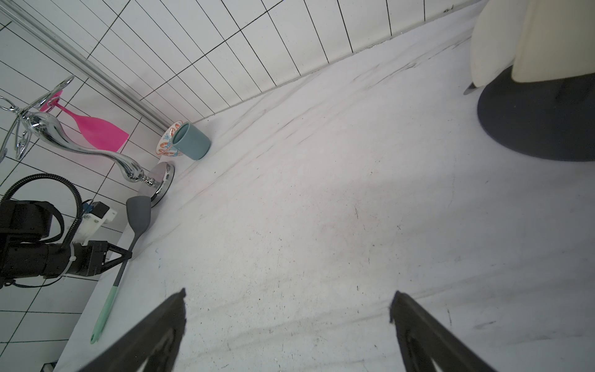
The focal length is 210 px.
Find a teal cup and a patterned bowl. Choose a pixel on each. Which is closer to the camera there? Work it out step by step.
Teal cup: at (191, 141), depth ≈ 53.9 cm
Patterned bowl: at (164, 149), depth ≈ 65.7 cm
Comparison: 53.9 < 65.7
Closer: teal cup
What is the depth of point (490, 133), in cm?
23.2
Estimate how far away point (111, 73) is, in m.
0.661
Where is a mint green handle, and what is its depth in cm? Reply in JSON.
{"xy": [104, 314], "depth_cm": 47.8}
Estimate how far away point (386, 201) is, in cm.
26.5
